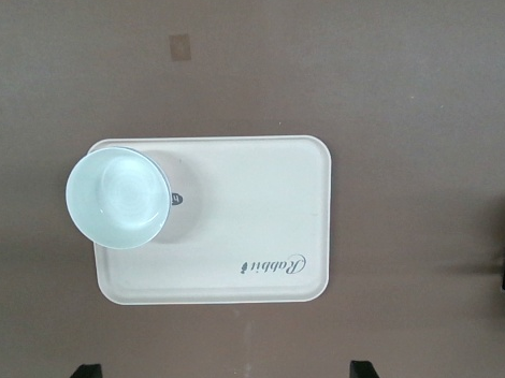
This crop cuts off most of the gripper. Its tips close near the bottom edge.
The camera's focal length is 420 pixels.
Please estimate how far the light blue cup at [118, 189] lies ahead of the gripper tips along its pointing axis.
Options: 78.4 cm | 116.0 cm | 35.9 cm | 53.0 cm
35.9 cm
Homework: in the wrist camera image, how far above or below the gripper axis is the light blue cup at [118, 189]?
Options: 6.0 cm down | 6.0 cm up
6.0 cm up
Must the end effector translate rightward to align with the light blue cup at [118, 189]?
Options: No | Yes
No
